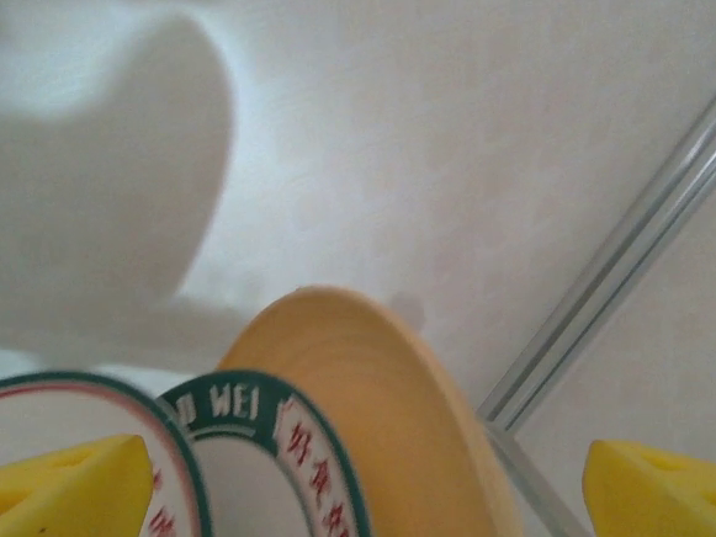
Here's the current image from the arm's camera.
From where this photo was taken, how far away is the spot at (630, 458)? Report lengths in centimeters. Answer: approx. 7.9 cm
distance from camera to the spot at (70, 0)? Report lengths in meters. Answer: approx. 0.202 m
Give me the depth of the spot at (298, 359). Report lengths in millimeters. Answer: approx. 169 mm
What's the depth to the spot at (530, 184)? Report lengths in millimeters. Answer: approx. 373 mm
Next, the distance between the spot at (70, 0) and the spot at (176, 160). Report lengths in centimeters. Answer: approx. 8.0 cm
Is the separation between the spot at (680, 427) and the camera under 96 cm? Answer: yes
